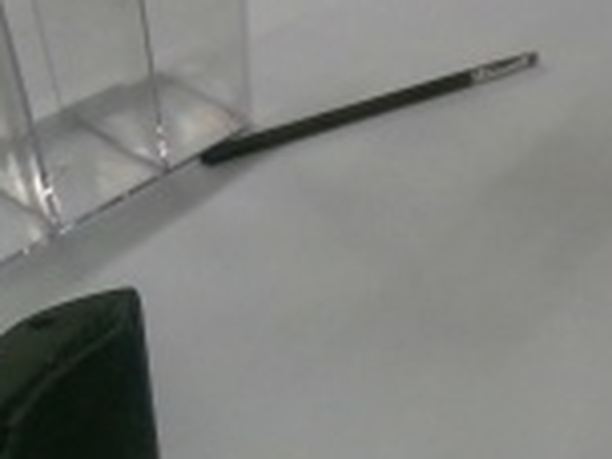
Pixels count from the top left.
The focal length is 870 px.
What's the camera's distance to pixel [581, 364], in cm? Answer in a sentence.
From the lens, pixel [581, 364] is about 23 centimetres away.

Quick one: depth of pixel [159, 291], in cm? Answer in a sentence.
From the viewpoint of this photo, pixel [159, 291] is 26 centimetres away.

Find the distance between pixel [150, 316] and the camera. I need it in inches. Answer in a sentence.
In camera coordinates, pixel [150, 316] has a depth of 10 inches.

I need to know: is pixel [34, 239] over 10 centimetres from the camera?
Yes.

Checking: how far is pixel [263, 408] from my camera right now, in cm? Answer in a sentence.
Relative to the camera, pixel [263, 408] sits at a depth of 22 centimetres.

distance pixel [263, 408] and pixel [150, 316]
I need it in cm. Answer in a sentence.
The 3D distance between pixel [263, 408] and pixel [150, 316] comes to 5 centimetres.

